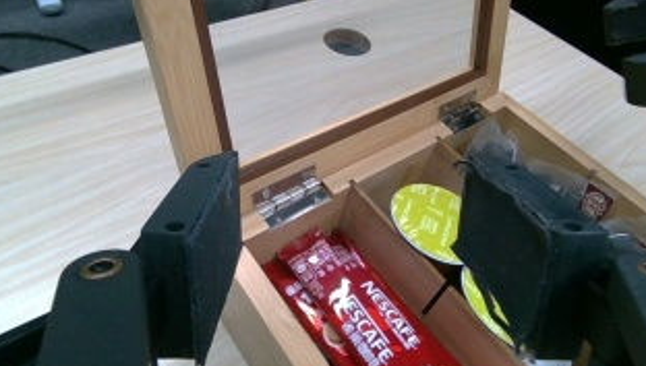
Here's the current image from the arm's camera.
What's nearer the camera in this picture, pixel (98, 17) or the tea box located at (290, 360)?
The tea box located at (290, 360) is closer to the camera.
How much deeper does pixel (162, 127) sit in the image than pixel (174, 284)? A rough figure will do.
Close to 11 in.
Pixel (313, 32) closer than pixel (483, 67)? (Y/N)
Y
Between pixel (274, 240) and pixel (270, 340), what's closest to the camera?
Pixel (270, 340), I think.
